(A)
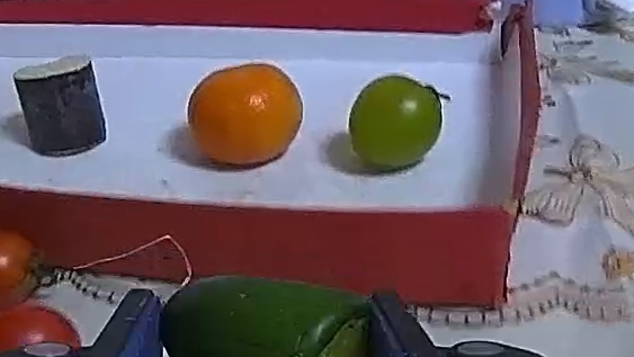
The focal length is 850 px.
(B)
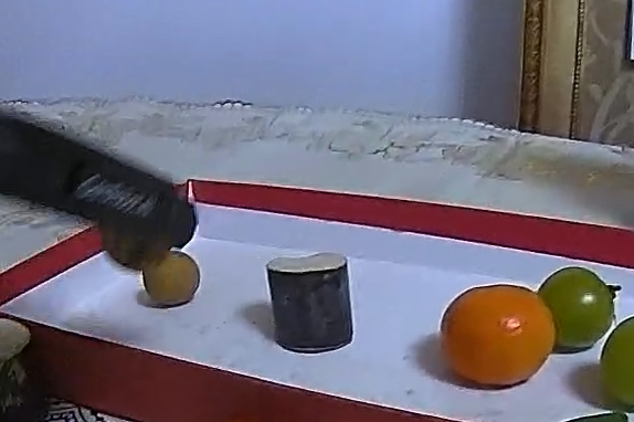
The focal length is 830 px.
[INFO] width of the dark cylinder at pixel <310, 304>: 3.3 centimetres
